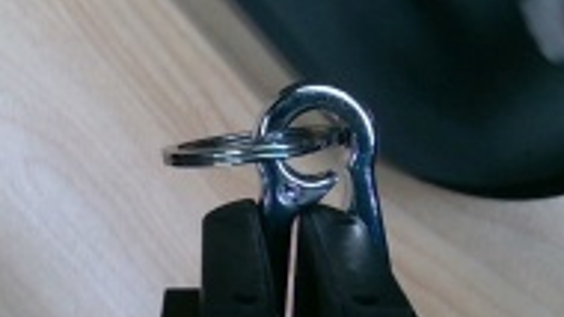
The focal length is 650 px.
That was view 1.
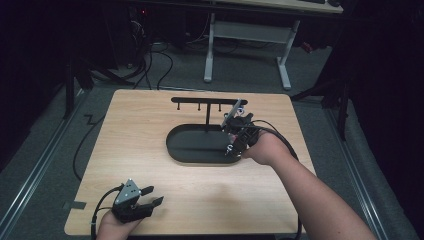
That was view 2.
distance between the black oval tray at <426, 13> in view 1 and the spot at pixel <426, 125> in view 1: 4 centimetres
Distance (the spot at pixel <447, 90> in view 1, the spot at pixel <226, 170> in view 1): 8 centimetres
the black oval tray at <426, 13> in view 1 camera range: 24 centimetres
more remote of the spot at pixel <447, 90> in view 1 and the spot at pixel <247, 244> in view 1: the spot at pixel <447, 90> in view 1
